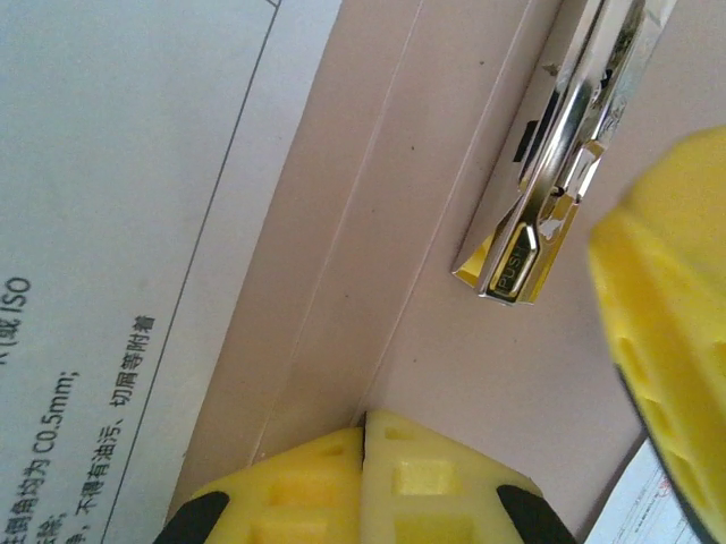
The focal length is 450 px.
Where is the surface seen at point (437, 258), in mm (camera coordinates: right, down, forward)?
(16, -3, 88)

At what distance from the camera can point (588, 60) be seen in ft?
0.273

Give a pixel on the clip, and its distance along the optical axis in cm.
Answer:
(556, 170), 8.7 cm

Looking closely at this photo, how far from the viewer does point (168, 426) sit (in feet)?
0.238

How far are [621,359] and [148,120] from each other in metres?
0.093

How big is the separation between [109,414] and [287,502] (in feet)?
0.100

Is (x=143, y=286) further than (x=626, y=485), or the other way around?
(x=626, y=485)

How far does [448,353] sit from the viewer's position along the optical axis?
97 millimetres

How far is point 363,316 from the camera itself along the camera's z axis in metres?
0.083

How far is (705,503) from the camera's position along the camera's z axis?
7.6 centimetres

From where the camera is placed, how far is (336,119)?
7.0 cm

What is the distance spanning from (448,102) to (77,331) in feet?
0.228

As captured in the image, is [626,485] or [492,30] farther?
[626,485]

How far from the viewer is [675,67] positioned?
0.361 feet

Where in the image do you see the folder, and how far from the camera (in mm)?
[170,204], 61 mm

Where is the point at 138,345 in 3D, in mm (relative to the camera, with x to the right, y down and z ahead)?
(-33, 11, 67)

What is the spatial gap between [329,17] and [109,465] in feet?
0.253

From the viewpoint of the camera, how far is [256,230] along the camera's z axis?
6.8 cm

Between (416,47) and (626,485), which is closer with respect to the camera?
(416,47)
